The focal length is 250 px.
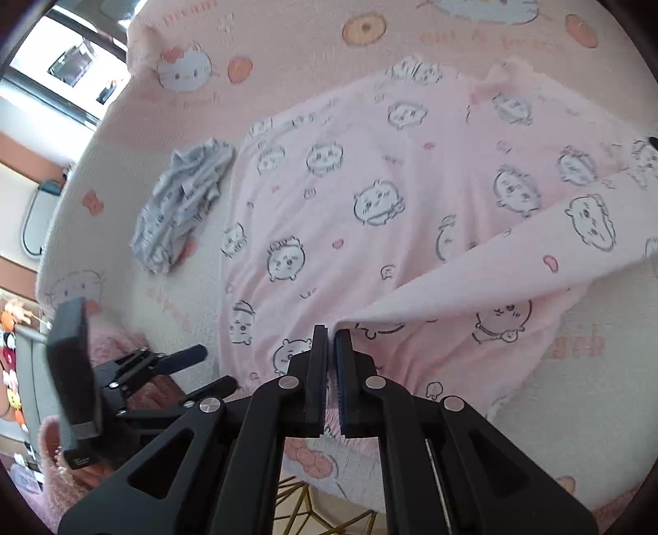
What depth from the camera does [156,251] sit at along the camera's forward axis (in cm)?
30.3

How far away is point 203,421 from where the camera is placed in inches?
2.56

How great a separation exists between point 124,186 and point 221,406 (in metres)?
0.535

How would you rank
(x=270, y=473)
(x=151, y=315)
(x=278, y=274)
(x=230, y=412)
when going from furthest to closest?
(x=151, y=315) → (x=278, y=274) → (x=230, y=412) → (x=270, y=473)

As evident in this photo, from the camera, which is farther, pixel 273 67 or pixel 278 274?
pixel 273 67

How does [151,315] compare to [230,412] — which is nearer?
[230,412]

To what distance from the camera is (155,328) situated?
0.313m

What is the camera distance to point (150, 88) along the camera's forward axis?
0.348 metres

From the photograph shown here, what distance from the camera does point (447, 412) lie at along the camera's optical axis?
0.068 meters

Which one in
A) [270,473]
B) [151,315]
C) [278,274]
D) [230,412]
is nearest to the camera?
[270,473]

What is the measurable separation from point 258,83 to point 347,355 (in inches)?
18.81

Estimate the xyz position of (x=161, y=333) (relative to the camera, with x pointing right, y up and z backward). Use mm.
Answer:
(-239, -89, -300)

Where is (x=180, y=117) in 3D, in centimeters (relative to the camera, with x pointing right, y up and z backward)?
(-33.4, 35.2, -42.2)

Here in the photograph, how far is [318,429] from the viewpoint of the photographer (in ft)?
0.234

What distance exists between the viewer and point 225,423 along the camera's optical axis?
0.228ft

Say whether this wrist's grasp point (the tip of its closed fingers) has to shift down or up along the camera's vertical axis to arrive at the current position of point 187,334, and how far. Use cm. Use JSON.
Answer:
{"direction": "down", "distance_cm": 4.0}

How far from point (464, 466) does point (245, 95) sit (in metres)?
0.533

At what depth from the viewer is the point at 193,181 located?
297 mm

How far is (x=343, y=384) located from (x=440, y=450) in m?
0.043

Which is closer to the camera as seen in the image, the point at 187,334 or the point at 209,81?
the point at 187,334

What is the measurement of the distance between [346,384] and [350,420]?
0.66 inches

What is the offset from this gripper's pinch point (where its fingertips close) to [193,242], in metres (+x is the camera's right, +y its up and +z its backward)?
(-0.182, 0.077, -0.179)

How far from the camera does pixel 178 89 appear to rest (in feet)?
1.305

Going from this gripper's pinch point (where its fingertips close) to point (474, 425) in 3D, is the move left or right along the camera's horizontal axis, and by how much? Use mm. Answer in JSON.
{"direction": "right", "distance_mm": 47}

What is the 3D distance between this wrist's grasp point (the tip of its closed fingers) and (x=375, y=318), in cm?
2.9

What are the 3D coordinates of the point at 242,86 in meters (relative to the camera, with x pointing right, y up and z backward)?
(-0.166, 0.364, -0.377)
